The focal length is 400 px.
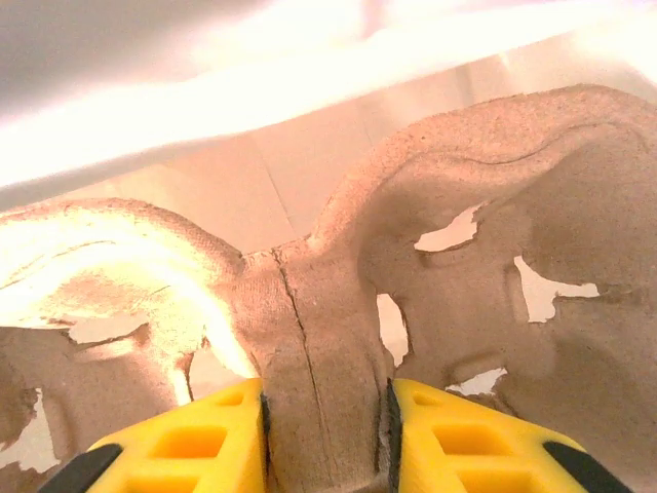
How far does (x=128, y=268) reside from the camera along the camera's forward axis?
0.10 m

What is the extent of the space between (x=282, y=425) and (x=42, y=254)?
0.208ft

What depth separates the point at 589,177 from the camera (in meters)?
0.11

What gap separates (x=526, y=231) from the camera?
128 mm

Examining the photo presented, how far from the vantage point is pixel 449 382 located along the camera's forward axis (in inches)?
5.04

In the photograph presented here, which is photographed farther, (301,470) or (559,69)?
(559,69)

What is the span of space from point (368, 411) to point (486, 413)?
0.02 metres

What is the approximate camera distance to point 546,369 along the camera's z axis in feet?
0.43

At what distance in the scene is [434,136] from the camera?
0.09 m

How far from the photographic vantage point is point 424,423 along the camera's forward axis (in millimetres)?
69

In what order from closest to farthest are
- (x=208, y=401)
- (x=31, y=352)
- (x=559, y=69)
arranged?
(x=208, y=401) < (x=31, y=352) < (x=559, y=69)

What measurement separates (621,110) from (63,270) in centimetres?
13.7

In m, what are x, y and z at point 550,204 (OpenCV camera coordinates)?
(0.070, -0.013, 0.123)

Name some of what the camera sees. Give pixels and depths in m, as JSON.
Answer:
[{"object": "pulp carrier", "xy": [575, 186], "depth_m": 0.116}]

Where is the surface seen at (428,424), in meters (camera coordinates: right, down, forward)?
(0.018, 0.030, 0.068)

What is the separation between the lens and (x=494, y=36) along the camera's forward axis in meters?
0.26

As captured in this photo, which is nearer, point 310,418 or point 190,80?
point 310,418

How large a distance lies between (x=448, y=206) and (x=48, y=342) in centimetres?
12.1
